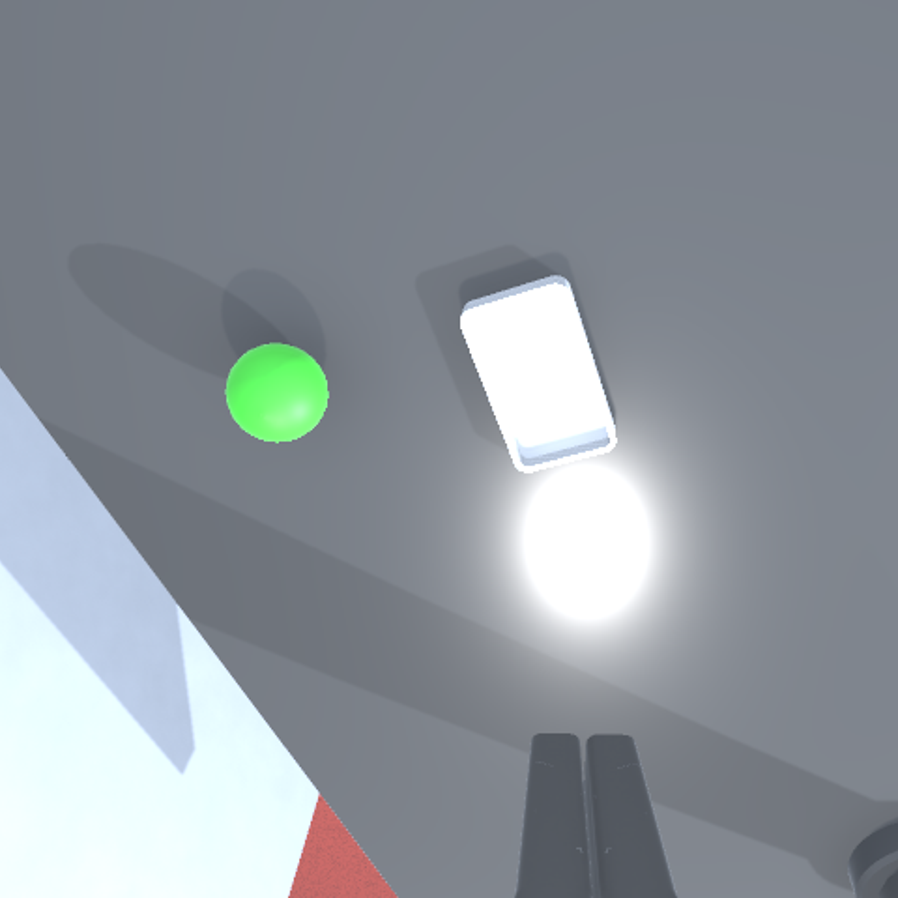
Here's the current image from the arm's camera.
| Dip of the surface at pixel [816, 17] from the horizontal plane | 0° |
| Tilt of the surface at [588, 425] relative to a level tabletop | 0° |
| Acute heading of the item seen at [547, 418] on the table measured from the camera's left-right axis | 69° |
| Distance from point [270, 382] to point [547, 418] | 12.3 centimeters |
